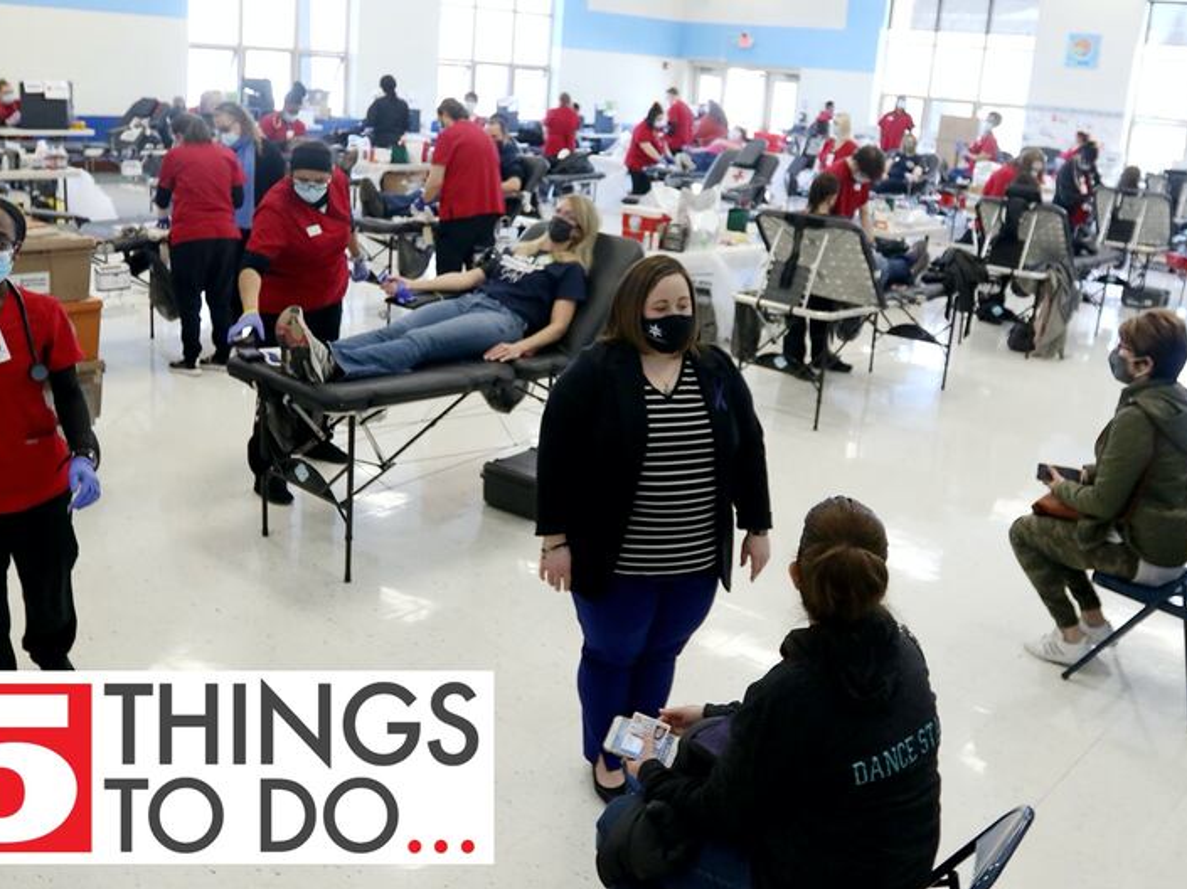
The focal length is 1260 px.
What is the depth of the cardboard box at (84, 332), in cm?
473.8
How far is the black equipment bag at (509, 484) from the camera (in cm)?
442.8
